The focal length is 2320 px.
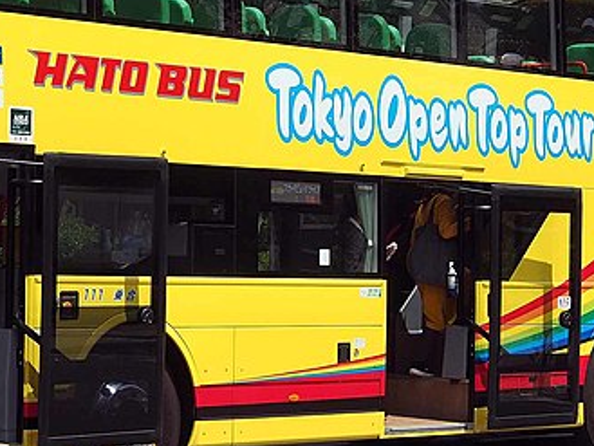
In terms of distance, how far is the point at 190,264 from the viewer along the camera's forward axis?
653 inches

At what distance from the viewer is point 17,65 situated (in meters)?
15.2

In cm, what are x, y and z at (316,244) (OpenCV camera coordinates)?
(15, 17, 1776)

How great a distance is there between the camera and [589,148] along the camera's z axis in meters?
20.4

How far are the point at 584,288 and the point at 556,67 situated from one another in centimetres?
195

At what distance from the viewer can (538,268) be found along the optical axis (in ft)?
65.6

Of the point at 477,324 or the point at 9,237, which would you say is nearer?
the point at 9,237

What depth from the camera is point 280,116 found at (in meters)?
17.3

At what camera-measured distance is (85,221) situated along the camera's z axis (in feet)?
51.3

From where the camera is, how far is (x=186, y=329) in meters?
16.5

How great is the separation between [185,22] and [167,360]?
2.42m

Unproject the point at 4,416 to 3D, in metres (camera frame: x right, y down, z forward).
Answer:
(-1.92, 1.27, 15.20)

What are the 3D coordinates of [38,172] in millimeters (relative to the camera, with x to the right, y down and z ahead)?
(-1725, -338, 15459)

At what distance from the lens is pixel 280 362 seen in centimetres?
1732

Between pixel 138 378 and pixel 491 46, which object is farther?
pixel 491 46

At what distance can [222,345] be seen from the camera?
55.2 ft

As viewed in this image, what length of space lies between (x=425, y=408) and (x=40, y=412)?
5.11 metres

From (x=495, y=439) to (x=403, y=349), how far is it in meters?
4.34

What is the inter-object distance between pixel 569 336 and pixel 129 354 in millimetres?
5667

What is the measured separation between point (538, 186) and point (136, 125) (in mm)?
4953
